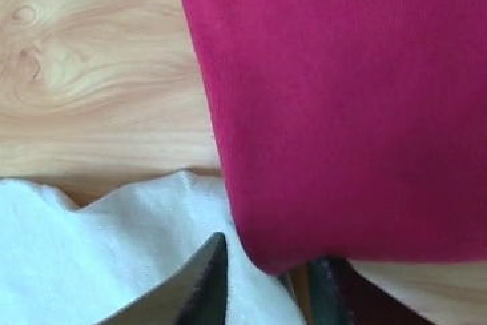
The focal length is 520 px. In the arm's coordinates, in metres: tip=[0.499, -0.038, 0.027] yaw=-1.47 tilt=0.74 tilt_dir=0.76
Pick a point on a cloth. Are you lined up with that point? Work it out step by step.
Cloth: at (451, 52)
Spot straight below the gripper: (268, 248)
Gap right in the image ~ 0.047 m
Gap up in the image ~ 0.058 m
Image right, in the arm's axes = (cos(yaw), sin(yaw)) = (cos(-1.47), sin(-1.47)) = (0.101, -0.995)
Image up, in the arm's axes = (-sin(yaw), cos(yaw)) = (0.995, 0.101)
Move = gap right * image right + gap up * image up = 0.047 * (0.101, -0.995) + 0.058 * (0.995, 0.101) = (0.062, -0.041) m
Target = tip + move = (0.499, -0.038) + (0.062, -0.041) = (0.561, -0.079) m
Length of the move = sqrt(0.062**2 + (-0.041)**2) = 0.074 m
Lined up (within 0.02 m)? 0.074 >= 0.02, so no
